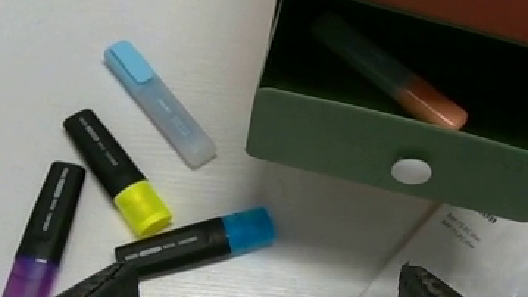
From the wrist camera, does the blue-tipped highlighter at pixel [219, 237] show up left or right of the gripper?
Left.
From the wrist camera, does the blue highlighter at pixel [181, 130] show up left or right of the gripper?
Left.
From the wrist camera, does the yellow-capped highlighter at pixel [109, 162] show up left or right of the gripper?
Left.
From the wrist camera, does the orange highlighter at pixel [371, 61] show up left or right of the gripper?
Right.
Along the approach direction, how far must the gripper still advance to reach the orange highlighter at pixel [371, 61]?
About 22.8 centimeters.
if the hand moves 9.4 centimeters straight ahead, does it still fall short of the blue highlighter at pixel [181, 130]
Yes.
